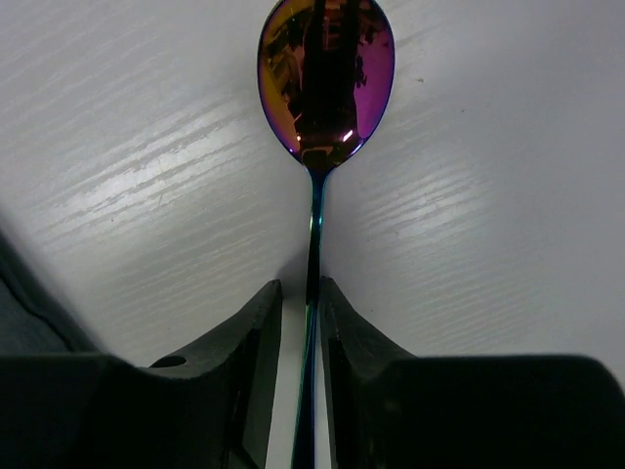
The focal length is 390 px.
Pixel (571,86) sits 12 cm from the camera.
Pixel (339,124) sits 12 cm from the camera.
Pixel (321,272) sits 15 cm from the camera.
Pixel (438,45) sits 12 cm from the camera.
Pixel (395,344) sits 8 cm from the camera.
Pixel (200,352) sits 8 cm from the camera.
